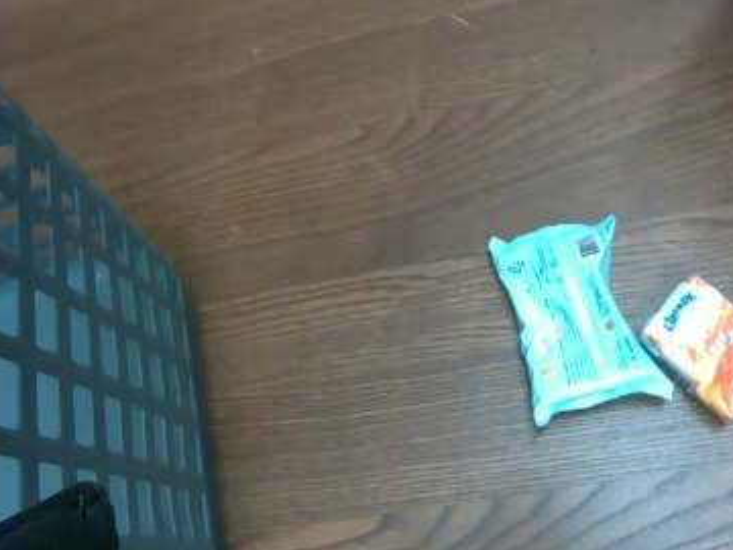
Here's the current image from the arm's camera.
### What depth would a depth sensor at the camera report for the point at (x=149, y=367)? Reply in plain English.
Judging by eye, the point at (x=149, y=367) is 370 millimetres from the camera.

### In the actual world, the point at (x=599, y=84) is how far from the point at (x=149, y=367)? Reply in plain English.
Between the point at (x=599, y=84) and the point at (x=149, y=367), the distance is 359 millimetres.

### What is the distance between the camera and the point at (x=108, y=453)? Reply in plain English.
In this image, the depth of the point at (x=108, y=453) is roughly 307 millimetres.

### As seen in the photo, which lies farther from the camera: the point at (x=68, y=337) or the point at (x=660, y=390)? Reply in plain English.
Comparing how far the point at (x=68, y=337) and the point at (x=660, y=390) are from the camera, the farther is the point at (x=660, y=390).

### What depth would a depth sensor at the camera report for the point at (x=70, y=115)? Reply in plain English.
The point at (x=70, y=115) appears at a camera distance of 602 millimetres.

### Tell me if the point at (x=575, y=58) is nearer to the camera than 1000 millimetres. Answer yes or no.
Yes.

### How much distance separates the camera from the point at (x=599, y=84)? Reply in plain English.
The z-distance from the camera to the point at (x=599, y=84) is 472 millimetres.

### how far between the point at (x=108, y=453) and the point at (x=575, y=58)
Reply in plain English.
Going straight from the point at (x=108, y=453) to the point at (x=575, y=58) covers 405 millimetres.

